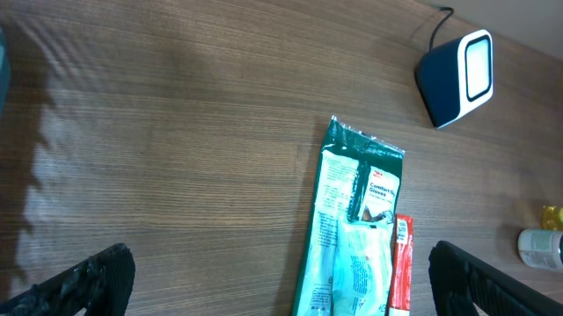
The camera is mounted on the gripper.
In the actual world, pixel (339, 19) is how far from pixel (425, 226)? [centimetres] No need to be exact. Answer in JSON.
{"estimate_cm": 33}
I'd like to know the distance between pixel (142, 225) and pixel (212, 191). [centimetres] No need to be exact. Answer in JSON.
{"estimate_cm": 7}
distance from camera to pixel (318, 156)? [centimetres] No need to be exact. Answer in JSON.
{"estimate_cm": 36}
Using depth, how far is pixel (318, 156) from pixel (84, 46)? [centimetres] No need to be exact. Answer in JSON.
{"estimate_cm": 28}
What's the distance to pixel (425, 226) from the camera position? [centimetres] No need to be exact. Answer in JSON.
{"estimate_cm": 42}
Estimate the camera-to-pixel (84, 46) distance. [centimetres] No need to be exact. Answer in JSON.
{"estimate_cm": 28}
